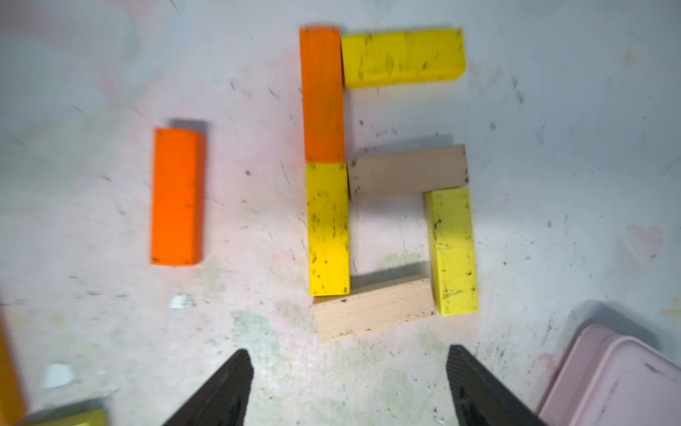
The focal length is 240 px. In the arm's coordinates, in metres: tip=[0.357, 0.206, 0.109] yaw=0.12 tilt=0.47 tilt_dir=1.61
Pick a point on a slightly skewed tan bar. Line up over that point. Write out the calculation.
Slightly skewed tan bar: at (371, 309)
Where the gripper would land: (340, 295)
Error right in the image: about 0.023 m
Error up in the image: about -0.009 m
Image right, in the arm's axes = (cos(yaw), sin(yaw)) = (cos(0.12), sin(0.12)) = (0.993, 0.120)
Image up, in the arm's axes = (-sin(yaw), cos(yaw)) = (-0.120, 0.993)
Move = error right * image right + error up * image up = 0.023 * (0.993, 0.120) + (-0.009) * (-0.120, 0.993) = (0.024, -0.006) m
Target = tip + move = (0.357, 0.206) + (0.024, -0.006) = (0.381, 0.200) m
Length of the move = sqrt(0.024^2 + (-0.006)^2) = 0.025 m
Lined up already (within 0.02 m)? 0.025 >= 0.02, so no
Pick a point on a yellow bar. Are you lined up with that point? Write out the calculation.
Yellow bar: at (402, 58)
Where the gripper would land: (340, 295)
Error right in the image: about 0.042 m
Error up in the image: about 0.160 m
Image right, in the arm's axes = (cos(yaw), sin(yaw)) = (cos(0.12), sin(0.12)) = (0.993, 0.120)
Image up, in the arm's axes = (-sin(yaw), cos(yaw)) = (-0.120, 0.993)
Move = error right * image right + error up * image up = 0.042 * (0.993, 0.120) + 0.160 * (-0.120, 0.993) = (0.023, 0.164) m
Target = tip + move = (0.357, 0.206) + (0.023, 0.164) = (0.380, 0.370) m
Length of the move = sqrt(0.023^2 + 0.164^2) = 0.166 m
Lined up (within 0.02 m)? 0.166 >= 0.02, so no
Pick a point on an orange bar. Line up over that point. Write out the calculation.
Orange bar: at (321, 96)
Where the gripper would land: (340, 295)
Error right in the image: about -0.015 m
Error up in the image: about 0.133 m
Image right, in the arm's axes = (cos(yaw), sin(yaw)) = (cos(0.12), sin(0.12)) = (0.993, 0.120)
Image up, in the arm's axes = (-sin(yaw), cos(yaw)) = (-0.120, 0.993)
Move = error right * image right + error up * image up = -0.015 * (0.993, 0.120) + 0.133 * (-0.120, 0.993) = (-0.031, 0.130) m
Target = tip + move = (0.357, 0.206) + (-0.031, 0.130) = (0.326, 0.336) m
Length of the move = sqrt((-0.031)^2 + 0.130^2) = 0.134 m
Lined up already (within 0.02 m)? 0.134 >= 0.02, so no
